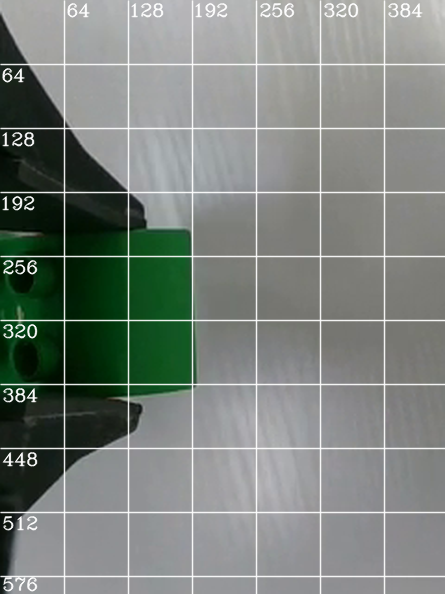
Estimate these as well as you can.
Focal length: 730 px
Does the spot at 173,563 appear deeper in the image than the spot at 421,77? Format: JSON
{"estimate": true}
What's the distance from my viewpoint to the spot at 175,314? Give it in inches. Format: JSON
{"estimate_in": 5.5}
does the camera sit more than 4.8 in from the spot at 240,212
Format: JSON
{"estimate": true}
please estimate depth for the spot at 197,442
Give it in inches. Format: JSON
{"estimate_in": 7.9}
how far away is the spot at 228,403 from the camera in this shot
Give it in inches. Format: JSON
{"estimate_in": 7.7}
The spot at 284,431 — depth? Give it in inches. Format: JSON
{"estimate_in": 7.4}
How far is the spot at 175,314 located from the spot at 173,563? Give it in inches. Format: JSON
{"estimate_in": 4.2}
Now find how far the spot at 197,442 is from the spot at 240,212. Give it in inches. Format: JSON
{"estimate_in": 2.6}
